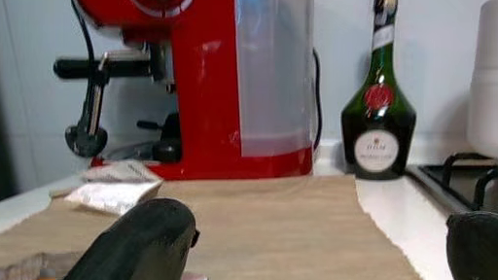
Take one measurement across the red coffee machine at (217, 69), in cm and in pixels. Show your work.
Actual size ≈ 32.1 cm
Opposite edges: (54, 69), (311, 69)
Size in pixels = 311 - 54 = 257 px
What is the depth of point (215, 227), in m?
0.33
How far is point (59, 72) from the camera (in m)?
0.49
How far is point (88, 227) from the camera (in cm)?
34.2
